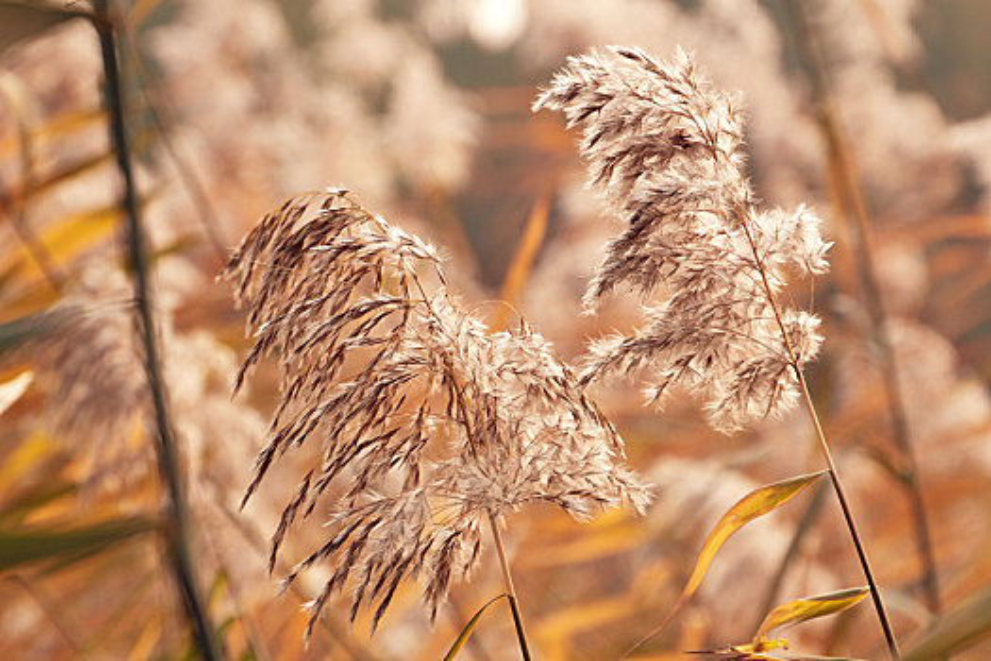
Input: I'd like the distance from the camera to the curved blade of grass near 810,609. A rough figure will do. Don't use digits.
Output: one hundred one centimetres
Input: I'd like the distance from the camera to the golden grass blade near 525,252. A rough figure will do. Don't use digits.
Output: one hundred seventy centimetres
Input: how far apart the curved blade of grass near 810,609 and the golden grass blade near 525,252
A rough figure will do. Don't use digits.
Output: seventy-four centimetres
